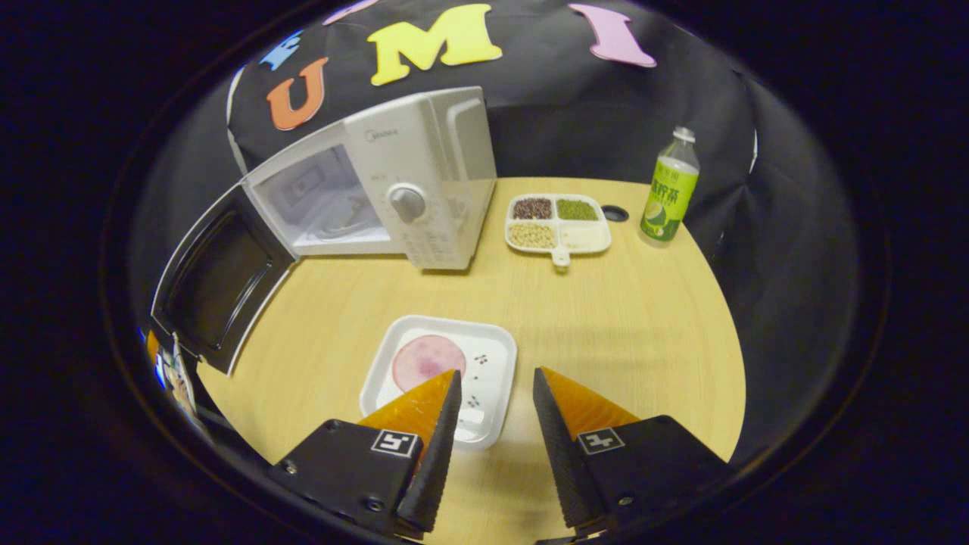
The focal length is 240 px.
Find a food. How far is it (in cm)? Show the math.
Position in the image: (530, 235)
Edge pixels: (509, 235), (553, 235)
Span in the image = 553 - 509 = 44 px
Physical span ≈ 6.6 cm
Distance = focal length × physical span / span in the image = 240 × 6.6 / 44 = 36.0 cm
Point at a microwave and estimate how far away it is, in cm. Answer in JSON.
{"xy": [375, 188], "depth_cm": 21.6}
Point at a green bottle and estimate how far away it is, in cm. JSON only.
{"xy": [657, 213], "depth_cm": 27.2}
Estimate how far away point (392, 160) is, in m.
0.187
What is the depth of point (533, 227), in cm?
35.6
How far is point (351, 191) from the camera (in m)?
0.421
